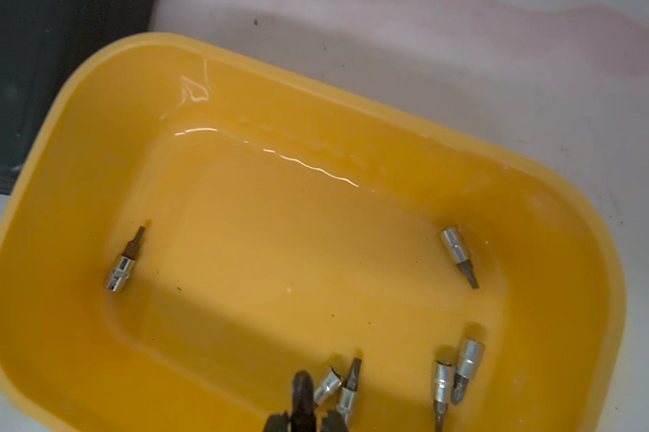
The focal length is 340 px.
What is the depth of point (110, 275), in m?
0.198
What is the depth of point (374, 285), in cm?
18.9
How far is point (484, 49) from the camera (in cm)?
20.0
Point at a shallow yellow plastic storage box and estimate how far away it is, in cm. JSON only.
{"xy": [293, 190], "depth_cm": 20.0}
